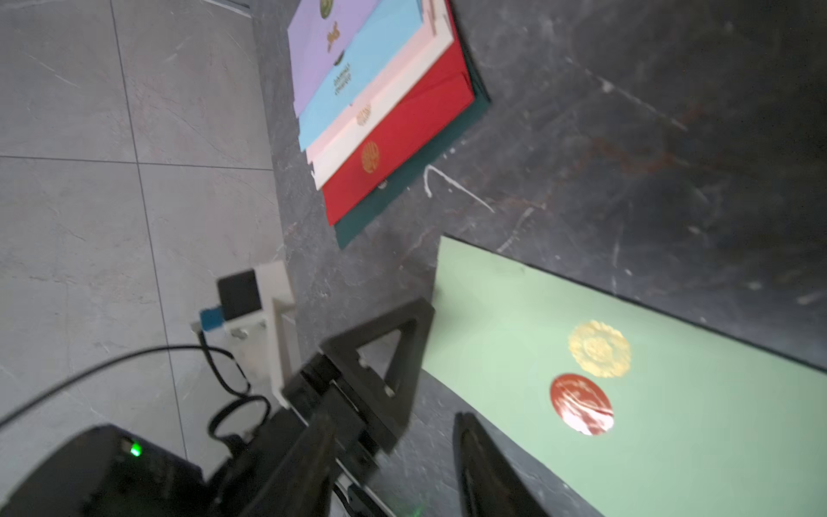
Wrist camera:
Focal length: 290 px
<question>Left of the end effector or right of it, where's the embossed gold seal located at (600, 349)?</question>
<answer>right</answer>
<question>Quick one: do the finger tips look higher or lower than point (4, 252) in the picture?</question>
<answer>lower</answer>
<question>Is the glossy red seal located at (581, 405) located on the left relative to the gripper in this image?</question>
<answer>no</answer>
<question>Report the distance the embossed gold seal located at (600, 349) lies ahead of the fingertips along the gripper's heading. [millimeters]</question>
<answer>50 millimeters</answer>
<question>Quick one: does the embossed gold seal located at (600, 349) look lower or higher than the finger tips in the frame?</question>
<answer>higher</answer>
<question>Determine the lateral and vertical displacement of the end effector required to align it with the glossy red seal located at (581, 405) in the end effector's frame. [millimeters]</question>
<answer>right 98 millimeters, down 48 millimeters</answer>
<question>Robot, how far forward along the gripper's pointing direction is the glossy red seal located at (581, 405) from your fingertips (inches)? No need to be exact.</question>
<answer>2 inches</answer>
